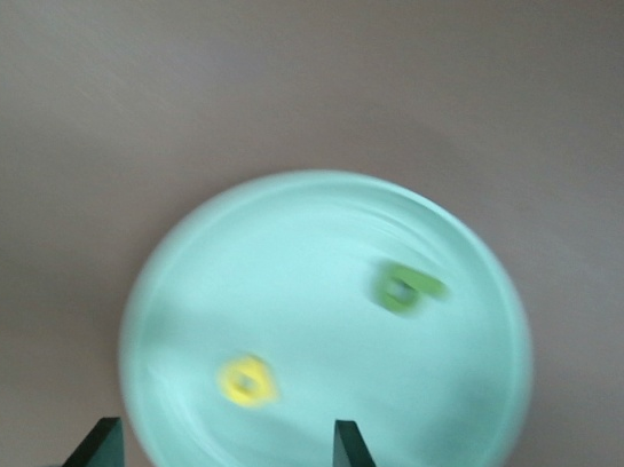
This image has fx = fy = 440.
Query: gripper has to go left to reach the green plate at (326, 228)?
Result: Nope.
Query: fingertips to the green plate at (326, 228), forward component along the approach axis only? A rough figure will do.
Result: Approx. 7 centimeters.
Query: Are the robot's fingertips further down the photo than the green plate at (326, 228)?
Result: Yep.
